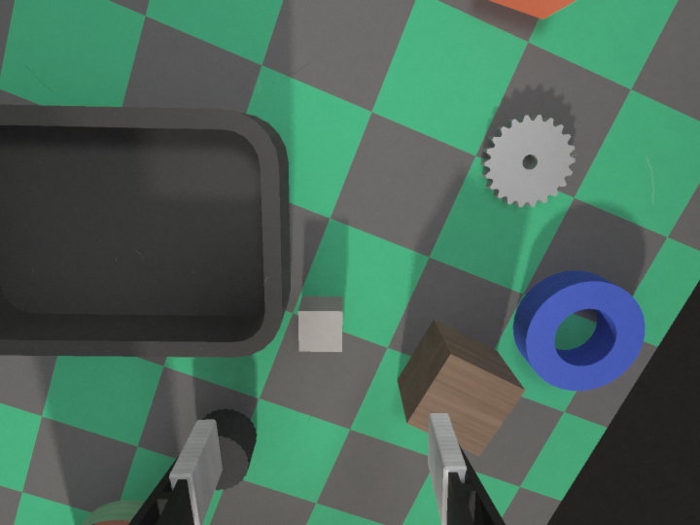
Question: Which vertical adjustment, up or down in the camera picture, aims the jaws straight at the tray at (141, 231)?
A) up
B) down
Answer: A

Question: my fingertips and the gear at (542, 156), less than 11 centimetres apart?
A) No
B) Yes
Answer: A

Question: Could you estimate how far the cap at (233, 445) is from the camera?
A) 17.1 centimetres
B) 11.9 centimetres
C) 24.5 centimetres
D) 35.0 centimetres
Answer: C

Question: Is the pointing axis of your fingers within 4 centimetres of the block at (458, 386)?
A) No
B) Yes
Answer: A

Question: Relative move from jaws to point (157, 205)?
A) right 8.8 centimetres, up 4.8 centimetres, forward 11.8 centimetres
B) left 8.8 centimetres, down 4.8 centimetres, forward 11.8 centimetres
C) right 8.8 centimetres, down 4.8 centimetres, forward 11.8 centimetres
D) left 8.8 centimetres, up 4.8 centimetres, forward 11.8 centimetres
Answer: D

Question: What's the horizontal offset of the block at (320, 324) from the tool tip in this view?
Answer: left 0.7 centimetres

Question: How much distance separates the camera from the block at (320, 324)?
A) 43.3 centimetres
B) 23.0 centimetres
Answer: B

